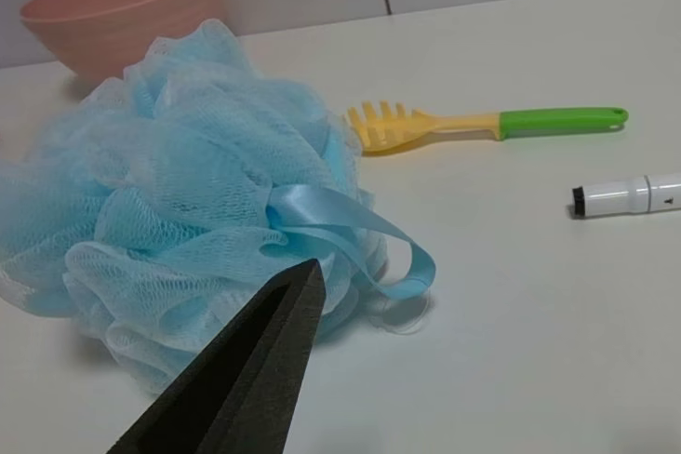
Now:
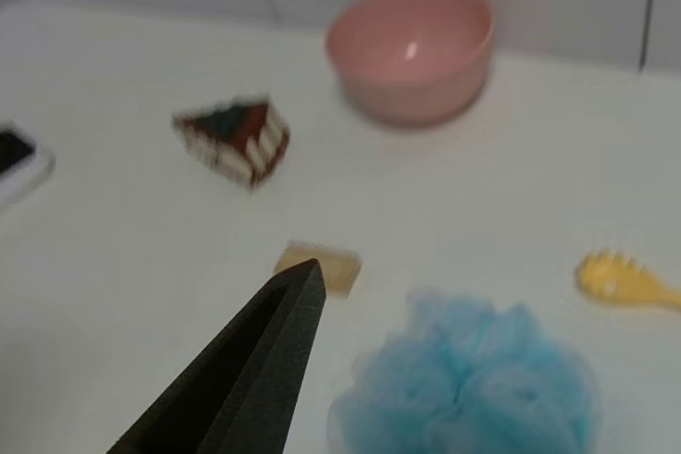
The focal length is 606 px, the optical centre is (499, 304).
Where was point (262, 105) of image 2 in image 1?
out of view
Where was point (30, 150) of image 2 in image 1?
out of view
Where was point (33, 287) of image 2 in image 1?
out of view
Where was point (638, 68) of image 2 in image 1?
[387, 14]
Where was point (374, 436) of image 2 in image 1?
[23, 206]
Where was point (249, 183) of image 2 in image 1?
out of view
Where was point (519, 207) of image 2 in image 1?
hidden
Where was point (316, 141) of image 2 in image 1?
[33, 130]
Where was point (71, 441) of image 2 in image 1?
out of view
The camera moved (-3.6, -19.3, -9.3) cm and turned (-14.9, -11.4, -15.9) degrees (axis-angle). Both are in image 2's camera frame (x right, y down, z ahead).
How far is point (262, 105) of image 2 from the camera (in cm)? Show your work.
Same point in image 1: out of view, so can't triangulate
Depth by eye ≈ 52.5 cm
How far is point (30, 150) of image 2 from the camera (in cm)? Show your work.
Same point in image 1: out of view, so can't triangulate
Depth by eye ≈ 55.1 cm
